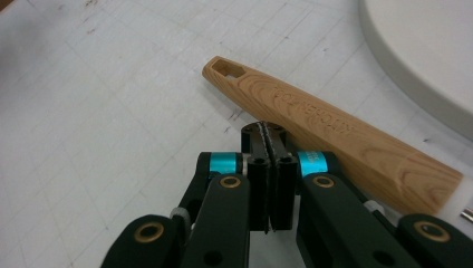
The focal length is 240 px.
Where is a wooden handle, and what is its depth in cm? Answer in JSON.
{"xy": [413, 182], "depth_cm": 6.7}
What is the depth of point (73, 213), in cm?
13.4
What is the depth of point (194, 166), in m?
0.121
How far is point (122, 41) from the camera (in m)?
0.197
